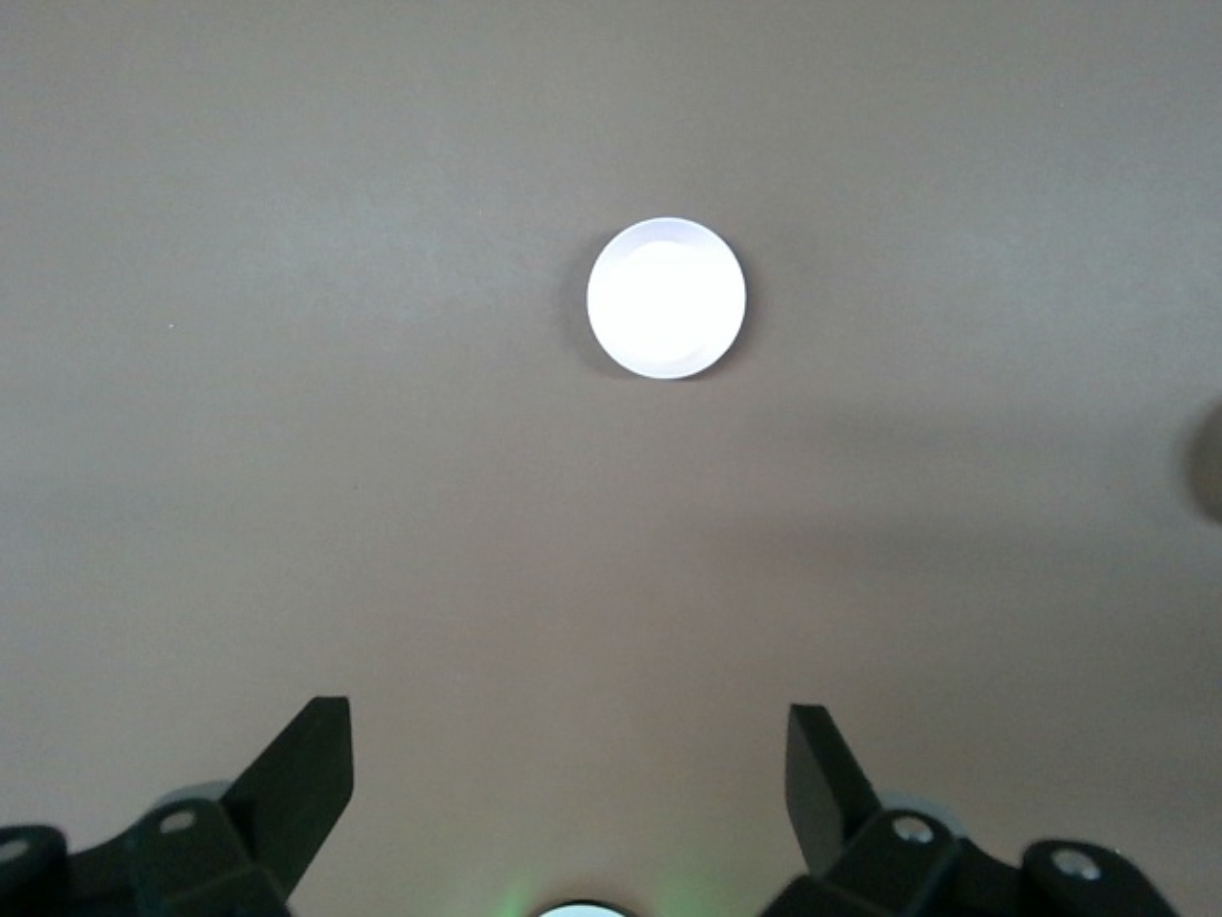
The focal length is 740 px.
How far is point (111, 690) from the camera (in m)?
0.699
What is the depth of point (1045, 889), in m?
0.093
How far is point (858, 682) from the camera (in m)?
0.655
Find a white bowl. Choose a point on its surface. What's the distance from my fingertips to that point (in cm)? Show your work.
Where the fingertips would meet: pixel (570, 746), depth ≈ 16.4 cm
White bowl: pixel (669, 287), depth ≈ 59.9 cm
Forward = object depth - fingertip depth = 59.9 - 16.4 = 43.5 cm
Right of the fingertips ≈ 5.3 cm
Down from the fingertips ≈ -20.7 cm
Total distance = √(forward² + right² + down²) = √(43.5² + 5.3² + (-20.7)²) = 48.5 cm
